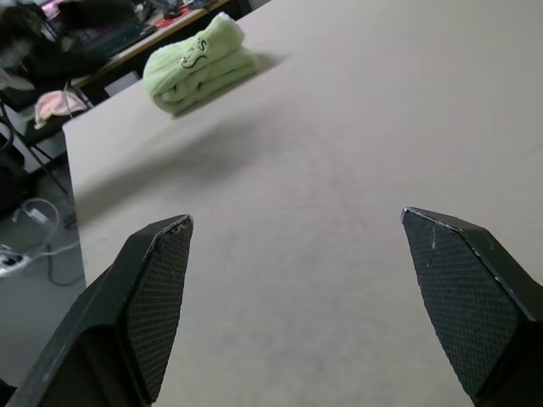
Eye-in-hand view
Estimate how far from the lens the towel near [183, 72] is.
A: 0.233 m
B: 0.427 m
B

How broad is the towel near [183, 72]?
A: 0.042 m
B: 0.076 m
B

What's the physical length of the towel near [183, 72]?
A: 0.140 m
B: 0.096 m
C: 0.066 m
A

